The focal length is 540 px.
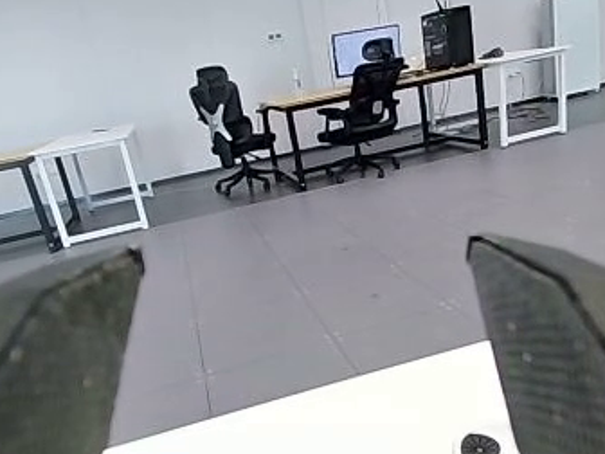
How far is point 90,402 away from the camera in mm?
79

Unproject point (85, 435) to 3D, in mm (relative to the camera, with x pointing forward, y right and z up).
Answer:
(77, -31, -30)

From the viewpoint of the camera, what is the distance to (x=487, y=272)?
3.64 inches

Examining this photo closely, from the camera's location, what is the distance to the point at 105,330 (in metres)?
0.084

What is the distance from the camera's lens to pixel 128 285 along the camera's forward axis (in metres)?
0.091

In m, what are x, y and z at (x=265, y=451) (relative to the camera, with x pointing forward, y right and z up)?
(0.435, -0.030, -0.181)

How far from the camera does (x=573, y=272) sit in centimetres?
7.3

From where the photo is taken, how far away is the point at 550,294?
7.3cm

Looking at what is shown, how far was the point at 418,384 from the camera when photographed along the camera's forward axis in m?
0.491

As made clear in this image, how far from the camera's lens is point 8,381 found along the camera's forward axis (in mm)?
60

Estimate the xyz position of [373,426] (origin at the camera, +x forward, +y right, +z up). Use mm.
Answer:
(448, 58, -164)

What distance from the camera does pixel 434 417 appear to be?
448 mm
